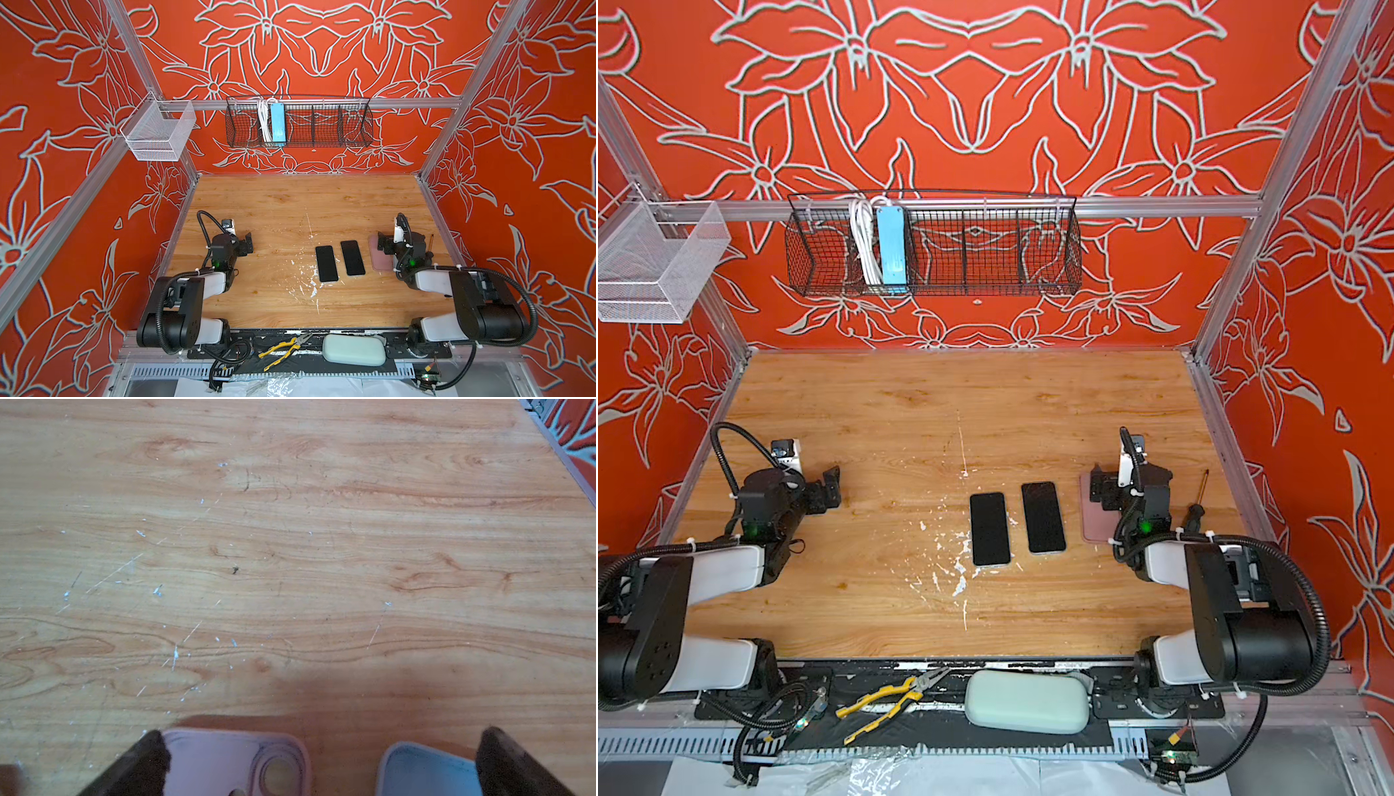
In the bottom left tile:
Which side of the fingers is the empty pink phone case located at <232, 791> on, and how far over in cm? Answer in a sentence.

The off-center distance of the empty pink phone case located at <232, 791> from the gripper centerline is 3.8 cm to the left.

How much further along its pointing direction must the tool tip go to reach the level of the empty pink phone case located at <232, 791> in cm? Answer in a sentence.

Depth-wise, along the approach, the empty pink phone case located at <232, 791> lies in front of the fingers by 2.1 cm.

